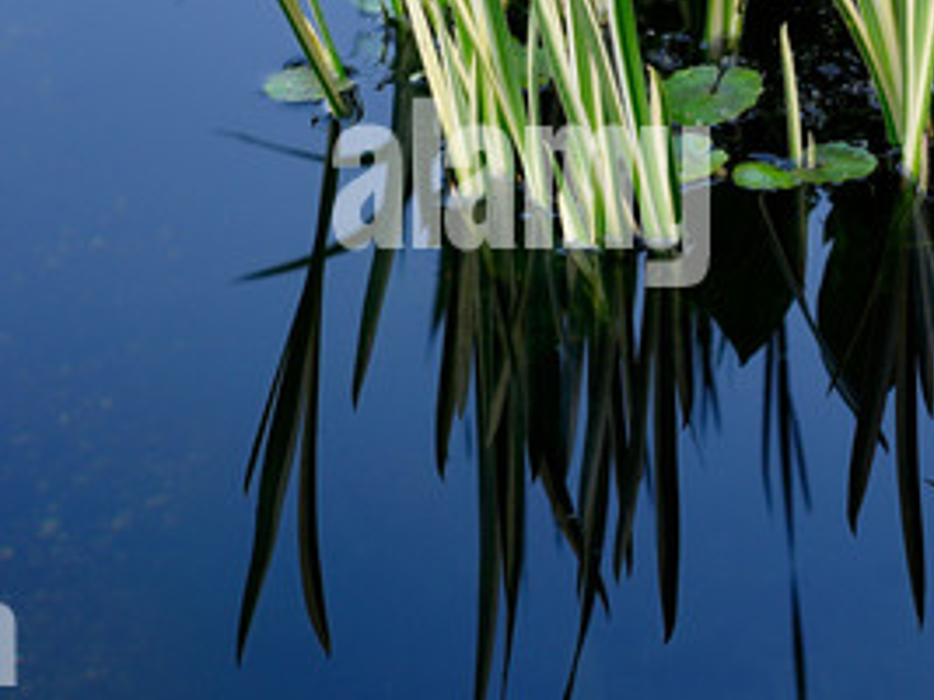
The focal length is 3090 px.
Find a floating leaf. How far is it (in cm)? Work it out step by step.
Pixel: (809, 173)
Edges: (736, 180), (876, 162)
Apparent size = √((876 − 736)² + (180 − 162)²) = 141 px
Actual size ≈ 10.7 cm
Distance from the camera = focal length × actual size / apparent size = 3090 × 10.7 / 141 = 234.5 cm
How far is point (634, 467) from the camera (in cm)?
210.9
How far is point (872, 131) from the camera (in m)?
2.40
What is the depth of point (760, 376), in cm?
217.5
